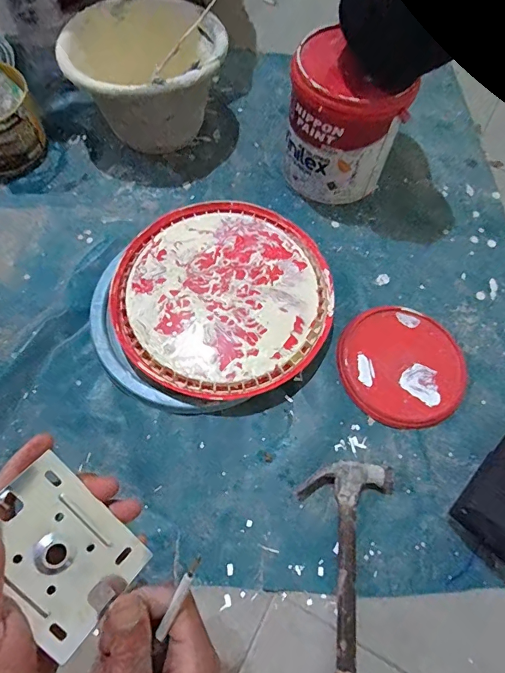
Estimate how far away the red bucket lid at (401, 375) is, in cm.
59.8
